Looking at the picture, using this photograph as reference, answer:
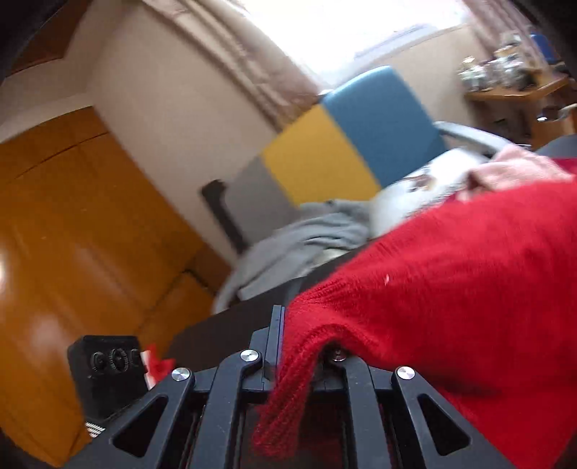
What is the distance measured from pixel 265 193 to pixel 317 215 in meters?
0.306

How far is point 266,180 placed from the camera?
3.366 feet

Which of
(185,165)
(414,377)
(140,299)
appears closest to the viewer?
(414,377)

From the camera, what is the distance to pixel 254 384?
0.071m

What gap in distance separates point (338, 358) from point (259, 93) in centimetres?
115.9

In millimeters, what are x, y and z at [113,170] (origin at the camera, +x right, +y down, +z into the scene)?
(-1295, -620, 1194)

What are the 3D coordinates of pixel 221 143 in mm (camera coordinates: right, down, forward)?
(-399, -664, 1187)

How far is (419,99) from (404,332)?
1.261 m

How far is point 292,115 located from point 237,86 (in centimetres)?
40.7

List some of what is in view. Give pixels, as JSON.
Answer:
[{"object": "pale pink garment", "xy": [515, 169]}, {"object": "red sweater", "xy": [450, 274]}, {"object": "orange wooden wall", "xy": [72, 234]}]

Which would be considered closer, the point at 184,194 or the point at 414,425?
the point at 414,425

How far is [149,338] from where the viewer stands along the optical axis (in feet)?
3.305

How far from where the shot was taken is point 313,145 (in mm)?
877

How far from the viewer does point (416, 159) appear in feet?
2.412

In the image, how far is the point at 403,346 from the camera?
0.100 meters

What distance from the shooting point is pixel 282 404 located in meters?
0.068

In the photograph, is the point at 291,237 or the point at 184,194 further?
the point at 184,194

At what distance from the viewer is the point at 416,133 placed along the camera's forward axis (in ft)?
2.272
